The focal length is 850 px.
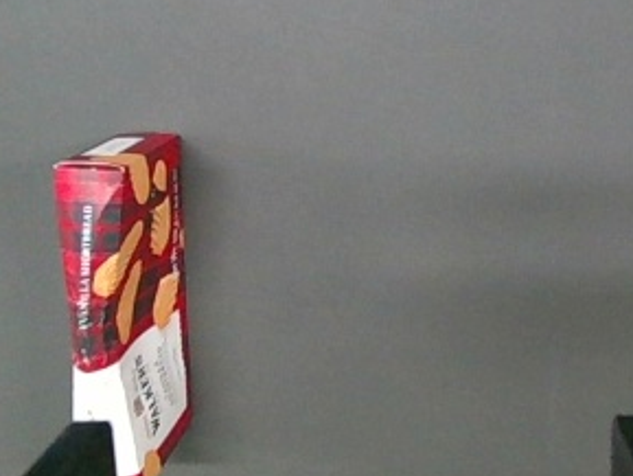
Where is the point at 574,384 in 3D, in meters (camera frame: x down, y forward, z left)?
(0.099, 0.569, -0.175)

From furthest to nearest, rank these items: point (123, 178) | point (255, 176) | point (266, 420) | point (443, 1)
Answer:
1. point (266, 420)
2. point (255, 176)
3. point (443, 1)
4. point (123, 178)

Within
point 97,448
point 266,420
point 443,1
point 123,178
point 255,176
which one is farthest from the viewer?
point 266,420

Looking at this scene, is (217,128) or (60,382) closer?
(217,128)

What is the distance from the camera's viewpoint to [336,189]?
551 mm

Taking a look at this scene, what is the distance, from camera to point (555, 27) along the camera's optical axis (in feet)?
1.669

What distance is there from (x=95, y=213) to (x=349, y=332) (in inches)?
7.60

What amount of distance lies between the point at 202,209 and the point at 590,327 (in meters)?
0.267

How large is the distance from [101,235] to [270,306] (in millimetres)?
144

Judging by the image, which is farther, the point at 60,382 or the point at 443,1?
the point at 60,382

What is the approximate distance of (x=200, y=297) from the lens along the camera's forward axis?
58.0 cm

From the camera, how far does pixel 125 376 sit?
1.640 ft

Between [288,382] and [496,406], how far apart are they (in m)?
0.141

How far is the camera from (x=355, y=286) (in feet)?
1.860

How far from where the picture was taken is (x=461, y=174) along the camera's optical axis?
54.0 cm

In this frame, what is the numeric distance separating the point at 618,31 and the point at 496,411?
0.869ft

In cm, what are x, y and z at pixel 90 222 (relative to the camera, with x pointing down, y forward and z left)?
(-0.9, 46.4, 11.7)

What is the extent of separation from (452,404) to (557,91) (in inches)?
8.74

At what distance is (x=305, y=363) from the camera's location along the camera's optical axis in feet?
1.919

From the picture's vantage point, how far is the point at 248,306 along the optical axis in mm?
578

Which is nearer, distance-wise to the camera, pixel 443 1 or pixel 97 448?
pixel 97 448

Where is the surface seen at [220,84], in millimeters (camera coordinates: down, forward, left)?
(-97, 540, 60)

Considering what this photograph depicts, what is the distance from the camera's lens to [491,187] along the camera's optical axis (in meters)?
0.540
